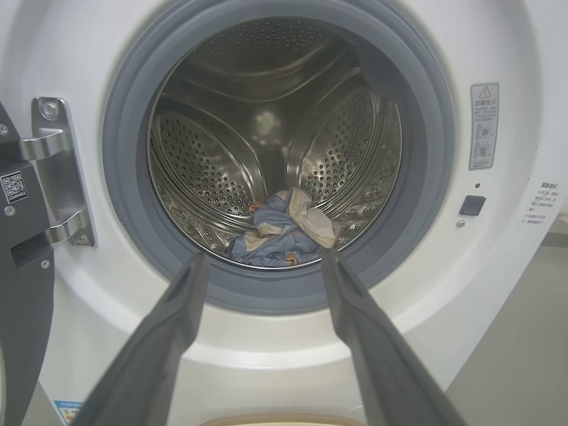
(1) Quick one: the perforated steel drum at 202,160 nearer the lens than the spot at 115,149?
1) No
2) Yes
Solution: 1
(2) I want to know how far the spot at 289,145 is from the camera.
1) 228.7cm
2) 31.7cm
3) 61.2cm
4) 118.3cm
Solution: 3
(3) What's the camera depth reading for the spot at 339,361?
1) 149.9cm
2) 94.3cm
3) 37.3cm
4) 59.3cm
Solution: 3
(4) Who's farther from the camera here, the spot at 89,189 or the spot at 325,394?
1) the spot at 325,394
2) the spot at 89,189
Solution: 1
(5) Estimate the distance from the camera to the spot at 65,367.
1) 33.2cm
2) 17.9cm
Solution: 1
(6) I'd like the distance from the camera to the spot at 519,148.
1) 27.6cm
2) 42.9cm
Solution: 1
